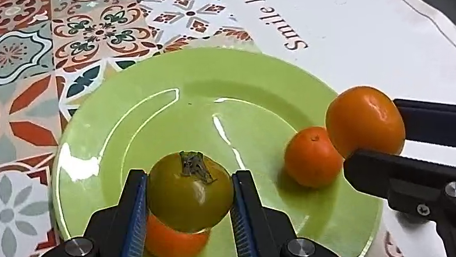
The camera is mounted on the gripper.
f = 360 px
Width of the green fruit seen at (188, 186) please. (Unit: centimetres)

approximately 2.8 centimetres

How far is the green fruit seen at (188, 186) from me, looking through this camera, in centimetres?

approximately 10.5 centimetres

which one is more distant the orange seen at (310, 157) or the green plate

the green plate

